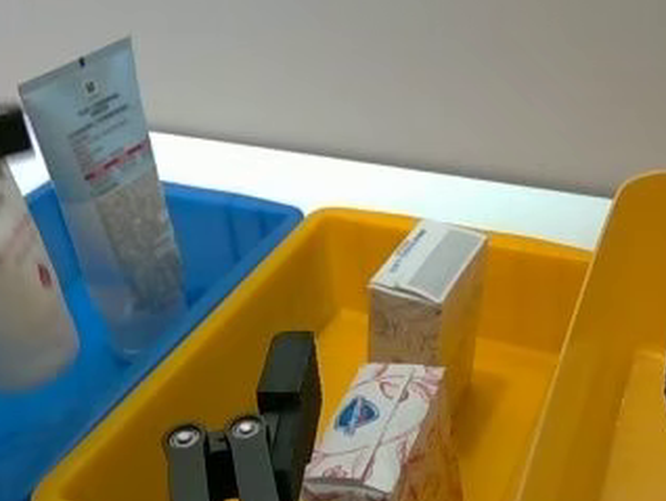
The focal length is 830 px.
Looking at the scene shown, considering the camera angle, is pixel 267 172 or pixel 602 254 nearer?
pixel 602 254

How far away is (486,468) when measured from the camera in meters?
0.402

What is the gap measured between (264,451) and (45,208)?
0.410 metres

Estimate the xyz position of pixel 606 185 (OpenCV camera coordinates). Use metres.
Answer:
(0.202, -0.049, 0.590)

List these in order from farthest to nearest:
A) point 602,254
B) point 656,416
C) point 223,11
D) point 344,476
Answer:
point 223,11 → point 656,416 → point 602,254 → point 344,476

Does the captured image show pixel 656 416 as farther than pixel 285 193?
No

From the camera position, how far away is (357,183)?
65.0 centimetres

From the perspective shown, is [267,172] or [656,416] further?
[267,172]

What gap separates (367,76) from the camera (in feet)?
2.064

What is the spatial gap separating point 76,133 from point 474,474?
246 millimetres

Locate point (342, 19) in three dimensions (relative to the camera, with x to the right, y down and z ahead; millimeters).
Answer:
(8, -169, 611)

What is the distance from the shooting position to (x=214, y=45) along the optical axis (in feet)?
2.225

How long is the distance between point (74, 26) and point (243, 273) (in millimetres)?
392

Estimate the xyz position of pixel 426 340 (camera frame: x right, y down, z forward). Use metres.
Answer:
(0.039, 0.038, 0.344)

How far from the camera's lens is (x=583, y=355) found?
35.1cm

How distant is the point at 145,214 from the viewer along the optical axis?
0.430m

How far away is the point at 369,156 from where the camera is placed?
2.208ft

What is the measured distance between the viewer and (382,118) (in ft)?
2.117

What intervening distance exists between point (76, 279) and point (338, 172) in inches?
8.47

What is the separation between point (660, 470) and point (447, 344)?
13.2 centimetres

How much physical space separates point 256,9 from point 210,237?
0.691 ft

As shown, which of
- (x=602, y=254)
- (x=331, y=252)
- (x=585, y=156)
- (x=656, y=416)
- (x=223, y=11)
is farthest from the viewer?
(x=223, y=11)

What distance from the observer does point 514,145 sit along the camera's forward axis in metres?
0.605
